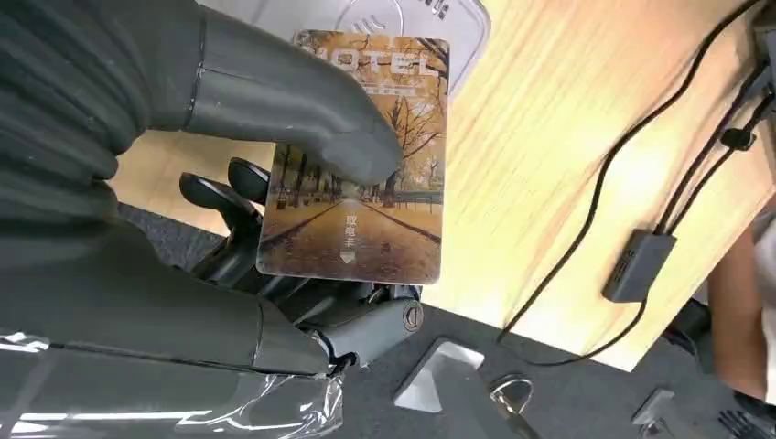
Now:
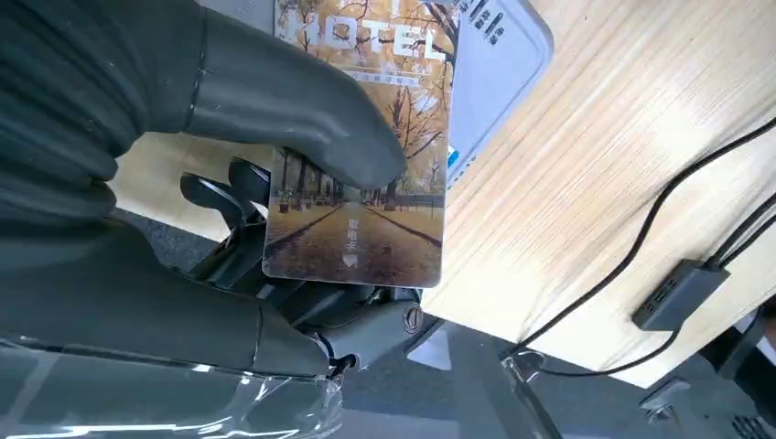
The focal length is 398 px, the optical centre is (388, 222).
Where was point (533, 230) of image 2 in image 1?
[498, 208]
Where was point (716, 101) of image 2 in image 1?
[631, 78]
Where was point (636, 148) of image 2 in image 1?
[574, 123]
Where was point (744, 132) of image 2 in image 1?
[659, 104]
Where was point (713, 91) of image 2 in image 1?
[626, 68]
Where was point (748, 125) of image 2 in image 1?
[660, 98]
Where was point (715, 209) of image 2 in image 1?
[651, 177]
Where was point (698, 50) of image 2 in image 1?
[607, 33]
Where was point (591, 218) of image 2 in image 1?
[548, 192]
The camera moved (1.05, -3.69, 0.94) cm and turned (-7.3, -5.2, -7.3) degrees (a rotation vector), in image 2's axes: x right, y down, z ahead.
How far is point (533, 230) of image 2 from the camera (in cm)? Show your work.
Same point in image 1: (498, 208)
Lens distortion: small
Without the rotation = (498, 208) rotated by (7.3, 5.2, 7.3) degrees = (544, 173)
Disparity in y = 173 − 230 = -57 px
Pixels from centre = 173 − 222 = -49 px
Depth = (focal length × move down − pixels from centre × move ahead) ÷ disparity = (398 × (-3.69) − (-49) × 0.94) ÷ (-57) = (-1468.62 − (-46.06)) ÷ (-57) = -1422.56 ÷ (-57) = 25.0 cm
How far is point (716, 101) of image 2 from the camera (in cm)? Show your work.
Same point in image 1: (631, 78)
Lens distortion: small
Without the rotation = (631, 78) rotated by (7.3, 5.2, 7.3) degrees = (721, 45)
Disparity in y = 45 − 101 = -56 px
Pixels from centre = 45 − 222 = -177 px
Depth = (focal length × move down − pixels from centre × move ahead) ÷ disparity = (398 × (-3.69) − (-177) × 0.94) ÷ (-56) = (-1468.62 − (-166.38)) ÷ (-56) = -1302.24 ÷ (-56) = 23.3 cm
